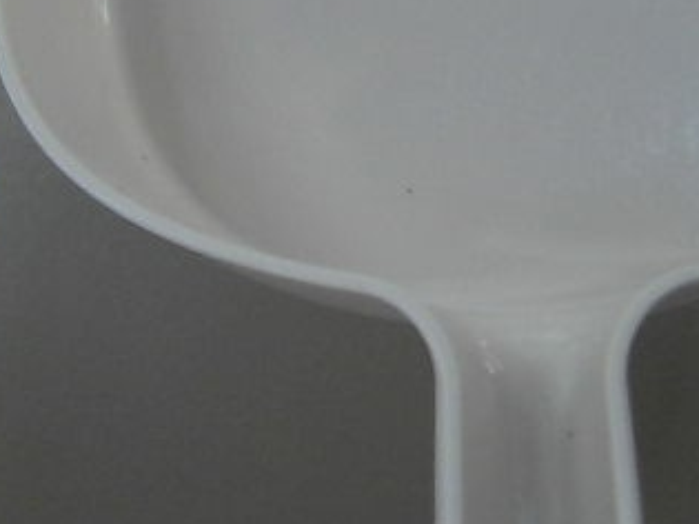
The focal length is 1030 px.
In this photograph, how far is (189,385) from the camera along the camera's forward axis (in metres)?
0.38

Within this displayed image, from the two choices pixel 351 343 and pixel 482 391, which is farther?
pixel 351 343

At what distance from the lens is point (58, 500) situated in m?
0.38

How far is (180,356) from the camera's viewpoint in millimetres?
383

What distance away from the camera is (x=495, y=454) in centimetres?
16.4

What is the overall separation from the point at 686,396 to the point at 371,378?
11.0 cm

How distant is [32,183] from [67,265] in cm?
3.6

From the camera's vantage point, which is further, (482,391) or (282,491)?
(282,491)

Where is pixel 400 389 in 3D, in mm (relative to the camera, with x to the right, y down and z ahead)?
(18, 45, 367)

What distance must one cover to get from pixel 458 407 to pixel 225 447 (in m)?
0.22

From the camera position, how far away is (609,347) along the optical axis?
0.16 meters

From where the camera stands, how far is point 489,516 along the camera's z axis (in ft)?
0.52

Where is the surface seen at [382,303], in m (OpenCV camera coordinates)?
(0.006, 0.007, 0.174)

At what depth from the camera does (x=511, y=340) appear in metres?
0.18

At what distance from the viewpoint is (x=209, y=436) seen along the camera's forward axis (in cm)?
37.5

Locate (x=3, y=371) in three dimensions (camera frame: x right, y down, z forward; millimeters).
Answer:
(-123, 39, 392)

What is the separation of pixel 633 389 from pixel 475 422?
20.7 centimetres

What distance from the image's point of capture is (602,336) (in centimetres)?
17.1

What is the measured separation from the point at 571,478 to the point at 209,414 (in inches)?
9.09

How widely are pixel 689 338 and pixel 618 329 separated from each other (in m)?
0.21
